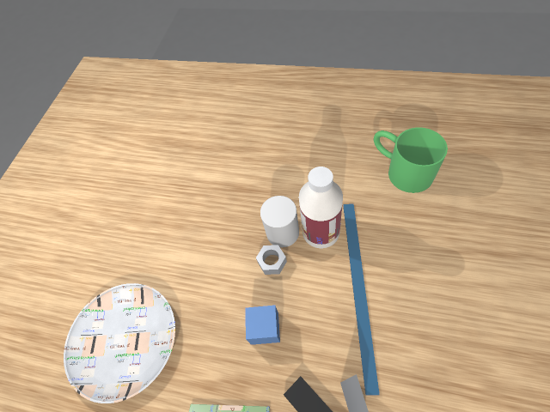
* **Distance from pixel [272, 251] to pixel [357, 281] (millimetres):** 130
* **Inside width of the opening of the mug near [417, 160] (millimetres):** 69
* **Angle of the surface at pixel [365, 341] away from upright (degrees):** 90
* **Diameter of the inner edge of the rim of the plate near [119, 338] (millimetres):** 153
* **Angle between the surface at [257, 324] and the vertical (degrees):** 90
